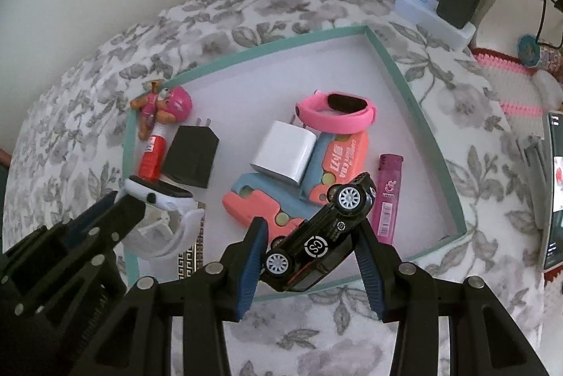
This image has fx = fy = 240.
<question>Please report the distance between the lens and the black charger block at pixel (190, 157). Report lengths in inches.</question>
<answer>7.4</answer>
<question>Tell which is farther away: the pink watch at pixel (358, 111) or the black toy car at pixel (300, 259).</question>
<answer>pink watch</answer>
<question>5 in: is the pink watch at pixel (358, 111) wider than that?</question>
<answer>No</answer>
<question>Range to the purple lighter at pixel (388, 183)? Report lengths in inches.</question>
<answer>7.1</answer>
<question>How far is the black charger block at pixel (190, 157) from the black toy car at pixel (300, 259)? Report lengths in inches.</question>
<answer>5.5</answer>
